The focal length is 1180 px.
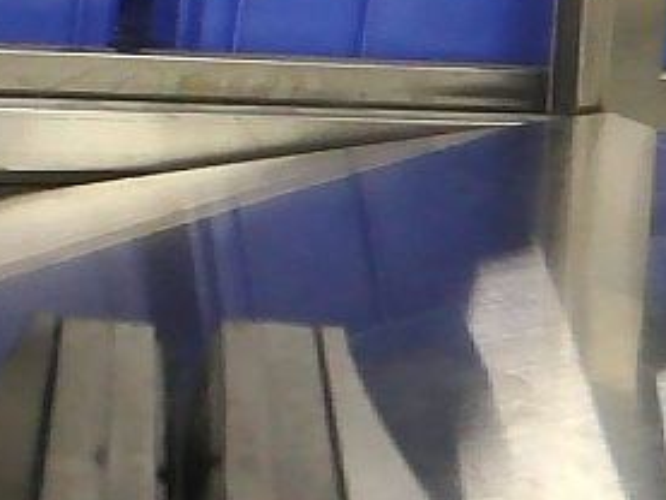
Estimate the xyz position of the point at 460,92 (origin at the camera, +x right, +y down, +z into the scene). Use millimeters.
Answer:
(87, -109, 839)

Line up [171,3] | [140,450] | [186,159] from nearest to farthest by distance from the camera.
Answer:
[140,450] → [186,159] → [171,3]

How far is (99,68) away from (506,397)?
0.366 metres

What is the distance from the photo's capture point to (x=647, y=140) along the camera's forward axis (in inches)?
31.42

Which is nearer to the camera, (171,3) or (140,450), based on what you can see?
(140,450)

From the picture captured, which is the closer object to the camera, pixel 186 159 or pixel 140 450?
pixel 140 450

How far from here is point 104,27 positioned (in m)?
0.810

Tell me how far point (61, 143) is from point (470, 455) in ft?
1.191

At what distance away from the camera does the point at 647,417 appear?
455mm

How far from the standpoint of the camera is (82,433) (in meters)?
0.092

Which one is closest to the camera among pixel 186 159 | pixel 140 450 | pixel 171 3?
pixel 140 450

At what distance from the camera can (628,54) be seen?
2.778ft

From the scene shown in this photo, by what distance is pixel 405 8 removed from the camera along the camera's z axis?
0.833 metres

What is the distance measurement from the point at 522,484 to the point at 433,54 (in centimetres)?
49.5

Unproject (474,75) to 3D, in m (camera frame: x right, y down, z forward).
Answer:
(0.097, -0.121, 0.840)

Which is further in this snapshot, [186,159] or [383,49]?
[383,49]

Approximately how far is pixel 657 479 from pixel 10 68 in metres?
0.438

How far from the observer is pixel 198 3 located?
77.8 cm

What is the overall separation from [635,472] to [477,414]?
0.056 m

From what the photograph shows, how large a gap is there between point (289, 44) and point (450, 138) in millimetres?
124

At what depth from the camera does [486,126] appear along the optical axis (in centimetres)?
83.3

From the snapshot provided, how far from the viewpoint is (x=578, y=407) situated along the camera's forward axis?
1.501 ft

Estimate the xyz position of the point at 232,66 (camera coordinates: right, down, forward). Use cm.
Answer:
(-6.4, -11.8, 75.9)
